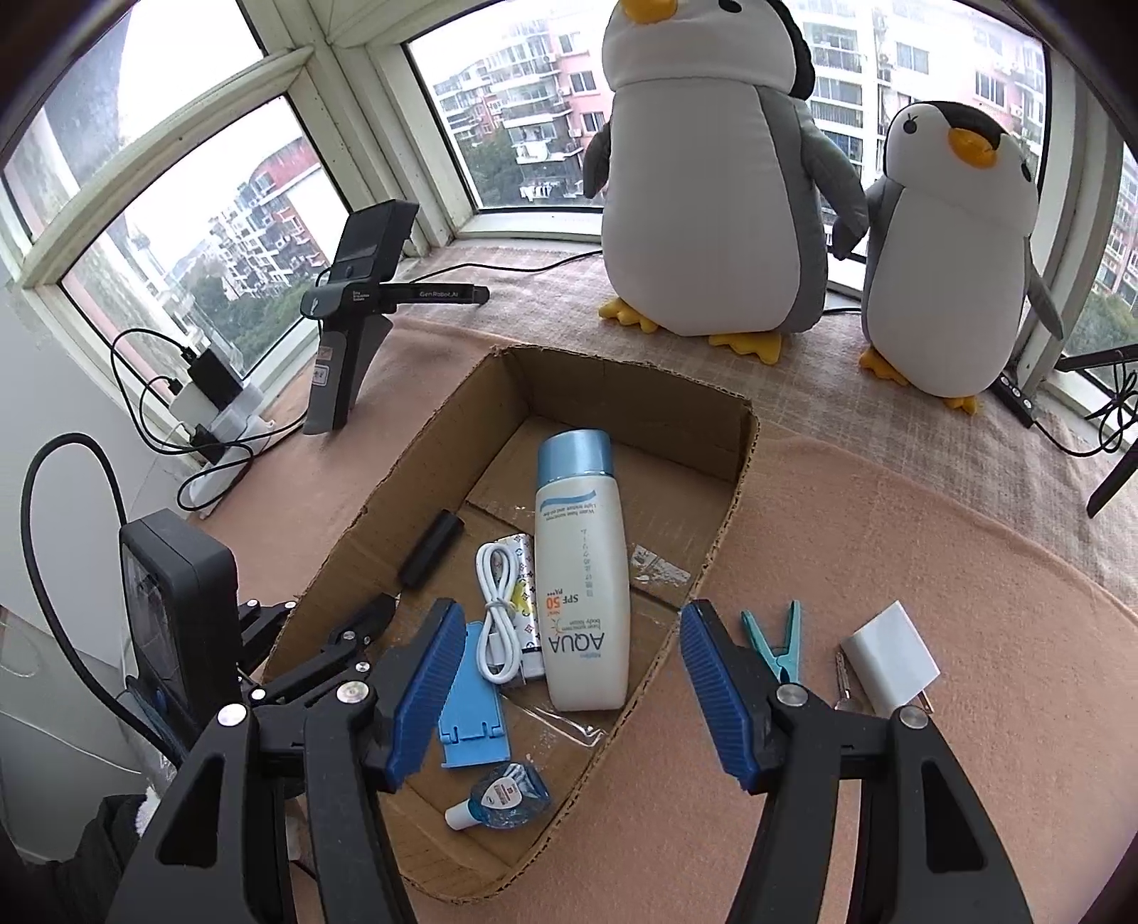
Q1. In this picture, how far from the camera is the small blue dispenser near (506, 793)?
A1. 16.4 cm

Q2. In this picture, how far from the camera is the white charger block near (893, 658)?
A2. 15.4 cm

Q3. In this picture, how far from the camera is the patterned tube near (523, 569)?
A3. 23.5 cm

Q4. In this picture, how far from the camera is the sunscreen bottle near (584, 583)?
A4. 20.2 cm

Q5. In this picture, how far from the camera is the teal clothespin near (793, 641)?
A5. 18.3 cm

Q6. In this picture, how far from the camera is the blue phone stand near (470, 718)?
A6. 19.9 cm

